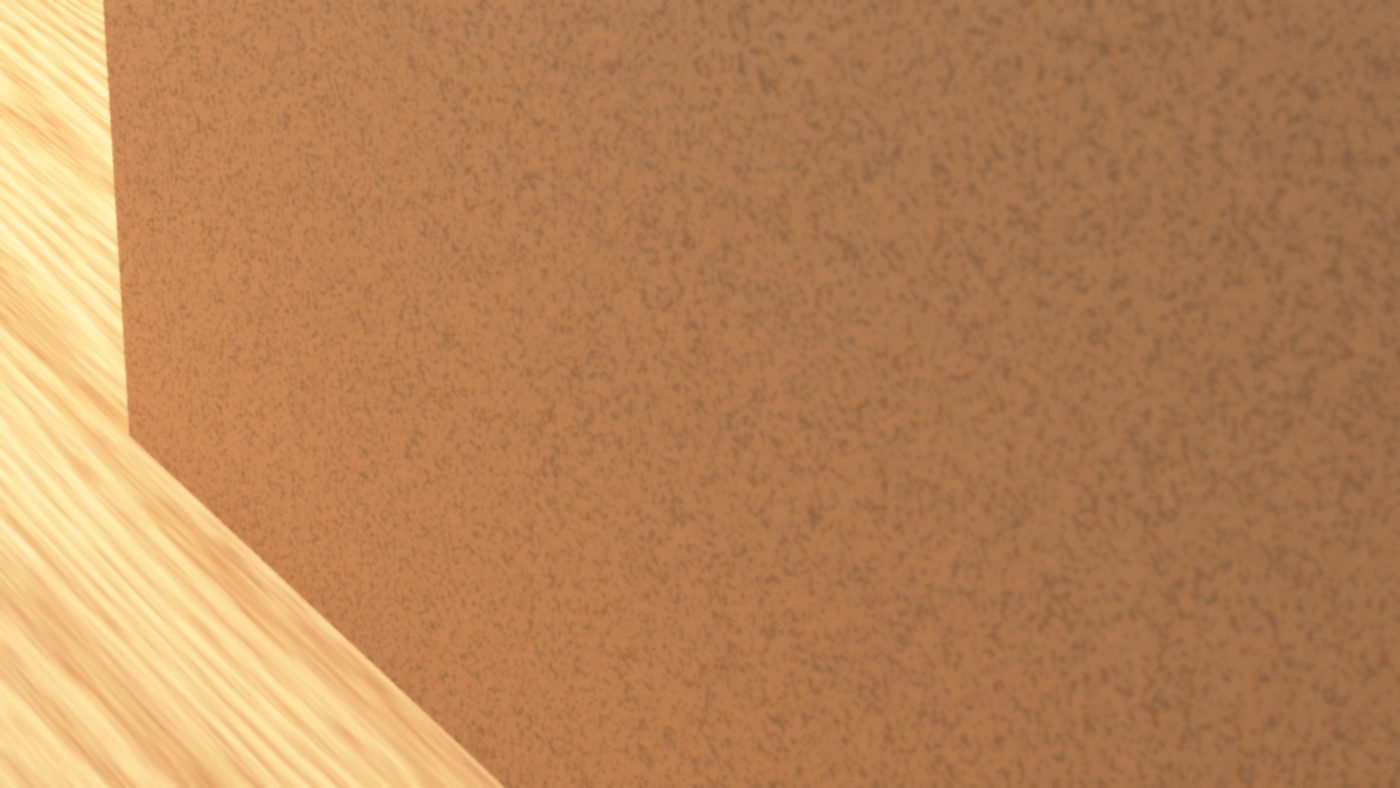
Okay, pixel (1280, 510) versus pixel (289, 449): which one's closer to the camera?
pixel (1280, 510)
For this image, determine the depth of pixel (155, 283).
44.7 cm
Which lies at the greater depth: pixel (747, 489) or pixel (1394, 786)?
pixel (747, 489)
